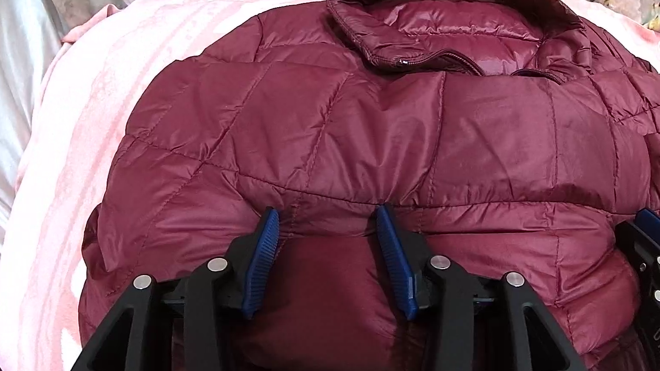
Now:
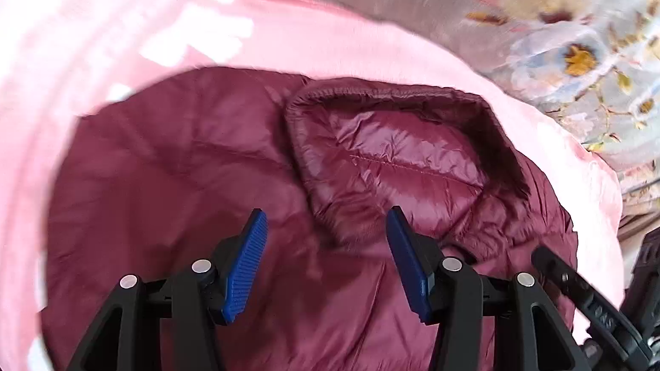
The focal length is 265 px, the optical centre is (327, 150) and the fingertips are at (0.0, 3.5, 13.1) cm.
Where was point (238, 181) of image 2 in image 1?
[300, 54]
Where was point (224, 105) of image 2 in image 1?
[279, 21]
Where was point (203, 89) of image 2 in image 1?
[263, 21]
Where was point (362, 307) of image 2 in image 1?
[429, 116]
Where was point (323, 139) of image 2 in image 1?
[364, 16]
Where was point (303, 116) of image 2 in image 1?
[340, 3]
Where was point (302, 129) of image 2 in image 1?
[342, 9]
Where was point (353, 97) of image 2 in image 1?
out of view
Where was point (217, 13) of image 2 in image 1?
[268, 0]
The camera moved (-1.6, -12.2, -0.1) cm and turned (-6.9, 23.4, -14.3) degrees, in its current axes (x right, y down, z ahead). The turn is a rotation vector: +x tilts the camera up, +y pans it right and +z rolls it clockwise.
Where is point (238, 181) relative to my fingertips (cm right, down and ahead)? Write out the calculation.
Match in image 1: (300, 54)
Lens distortion: small
Without the rotation = (300, 54) rotated by (6.9, -23.4, 14.3) degrees = (210, -18)
Disparity in y = -18 - 181 = -199 px
Pixels from centre = -18 - 150 = -168 px
Depth = (focal length * move down - pixels from centre * move ahead) / disparity = (265 * (-12.2) - (-168) * (-0.1)) / (-199) = (-3233 - 16.8) / (-199) = -3249.8 / (-199) = 16.3 cm
Right of the camera: about -5.7 cm
Down from the camera: about 2.0 cm
From the fingertips = (right, down, depth) - fingertips = (-5.7, 2.0, 16.3) - (0.0, 3.5, 13.1) = (-5.7, -1.5, 3.2) cm
Between the fingers? no
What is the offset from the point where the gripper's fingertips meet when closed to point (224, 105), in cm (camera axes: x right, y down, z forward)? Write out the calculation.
Match in image 1: (279, 21)
Lens distortion: too large to triangulate
Depth: about 17.3 cm
Right of the camera: about -7.2 cm
Down from the camera: about -3.2 cm
From the fingertips = (right, down, depth) - fingertips = (-7.2, -3.2, 17.3) - (0.0, 3.5, 13.1) = (-7.2, -6.7, 4.2) cm
Between the fingers? no
